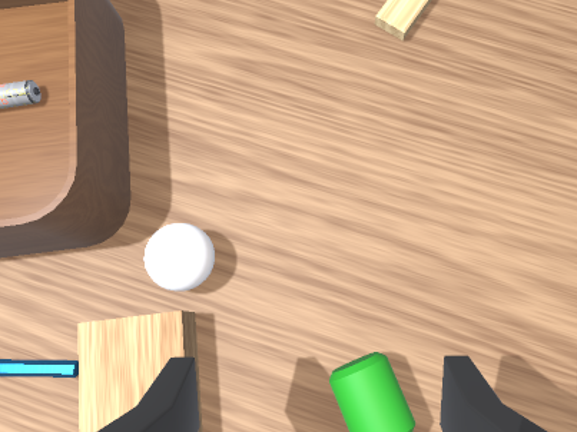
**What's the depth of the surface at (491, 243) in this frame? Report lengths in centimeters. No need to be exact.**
Estimated at 22 centimeters.

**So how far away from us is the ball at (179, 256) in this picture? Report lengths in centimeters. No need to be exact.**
It's about 20 centimeters away.

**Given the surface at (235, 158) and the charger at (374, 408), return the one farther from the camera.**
The surface at (235, 158) is the farther one.

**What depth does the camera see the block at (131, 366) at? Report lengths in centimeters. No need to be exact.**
It's roughly 20 centimeters from the lens.

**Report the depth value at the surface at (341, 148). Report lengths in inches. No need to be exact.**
The surface at (341, 148) sits about 9 inches away.

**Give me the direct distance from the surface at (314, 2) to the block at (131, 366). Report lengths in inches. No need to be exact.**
roughly 7 inches

